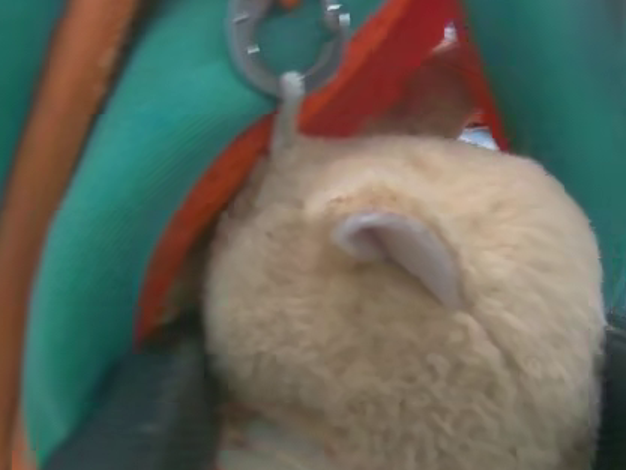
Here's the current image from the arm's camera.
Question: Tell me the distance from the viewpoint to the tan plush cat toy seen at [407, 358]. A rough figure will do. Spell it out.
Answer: sixty-nine millimetres

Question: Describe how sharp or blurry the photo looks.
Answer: The photo looks soft and somewhat blurry.

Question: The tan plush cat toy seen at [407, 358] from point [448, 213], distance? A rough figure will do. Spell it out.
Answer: nineteen millimetres

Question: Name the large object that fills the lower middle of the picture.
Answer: A fuzzy cream-coloured plush toy.

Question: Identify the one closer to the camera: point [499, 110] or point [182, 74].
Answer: point [182, 74]

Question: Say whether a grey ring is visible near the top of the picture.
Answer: Yes, a grey ring is visible near the top.

